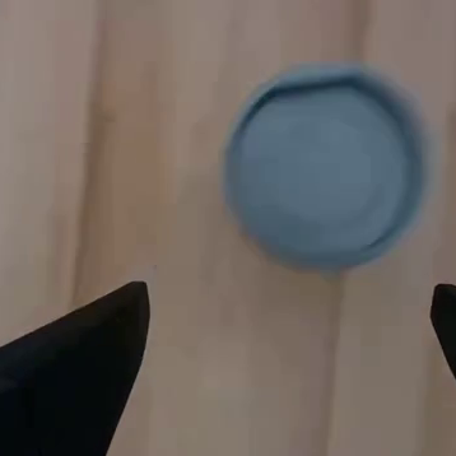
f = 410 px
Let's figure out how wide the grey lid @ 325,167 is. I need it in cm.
My estimate is 6.4 cm.
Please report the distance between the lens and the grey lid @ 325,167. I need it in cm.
Its depth is about 13.6 cm.
